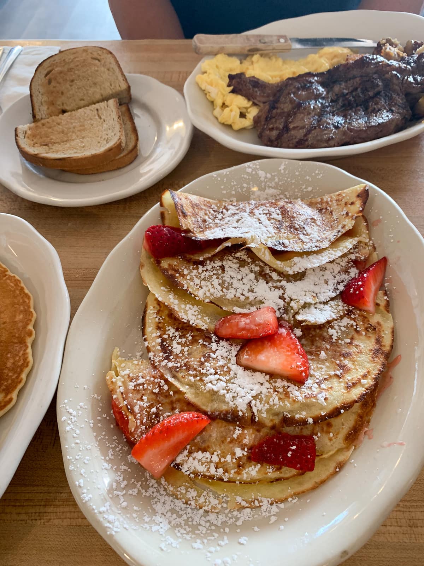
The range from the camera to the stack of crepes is 12.2 in.
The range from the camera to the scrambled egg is 19.0 in.
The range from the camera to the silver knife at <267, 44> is 19.1 in.
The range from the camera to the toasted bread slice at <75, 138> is 18.2 in.
